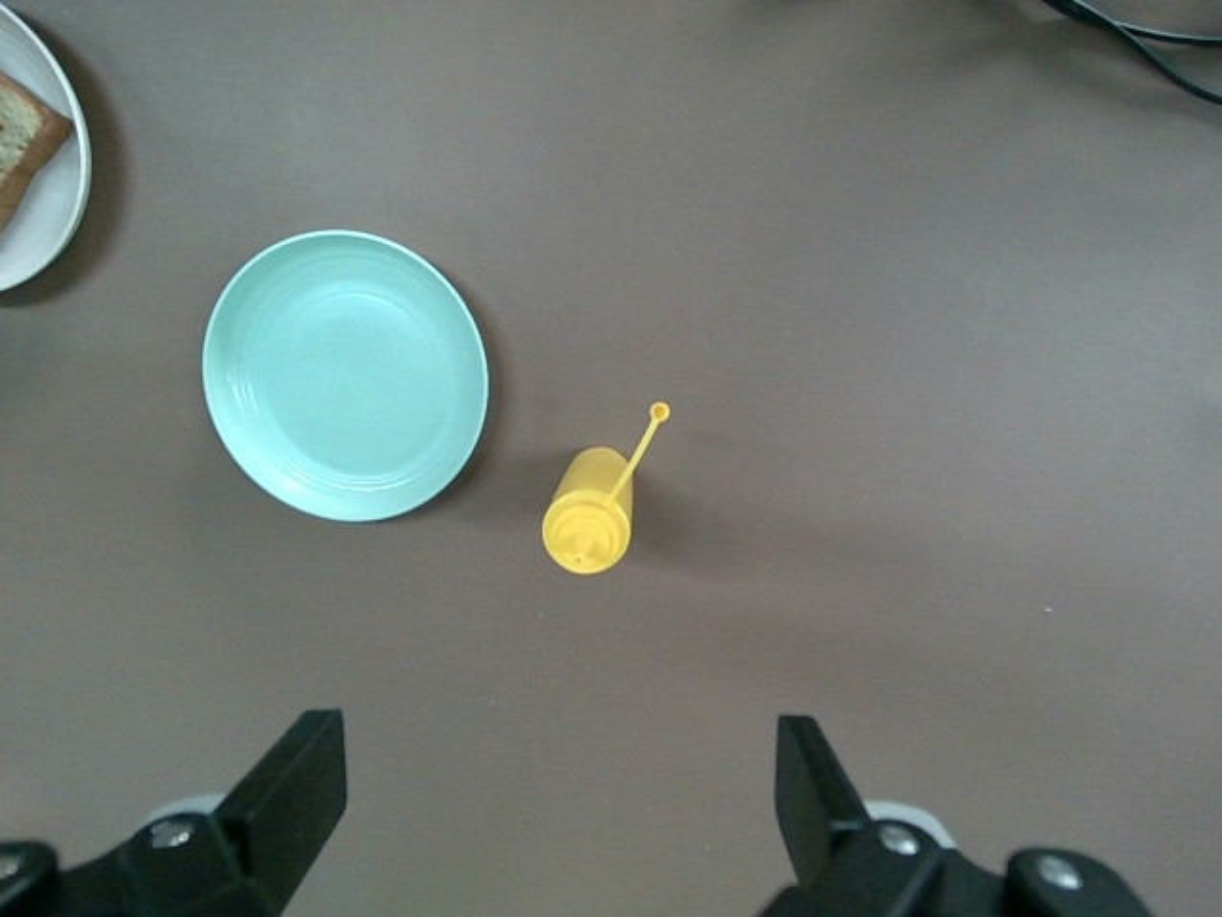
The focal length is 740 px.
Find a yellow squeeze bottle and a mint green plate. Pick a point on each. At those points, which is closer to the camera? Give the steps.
Yellow squeeze bottle: at (587, 524), depth ~ 39.2 cm
Mint green plate: at (346, 363), depth ~ 52.3 cm
Depths: 39.2 < 52.3
Closer to the camera: yellow squeeze bottle
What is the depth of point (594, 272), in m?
0.512
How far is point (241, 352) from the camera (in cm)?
51.4
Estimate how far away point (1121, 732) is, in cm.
56.7
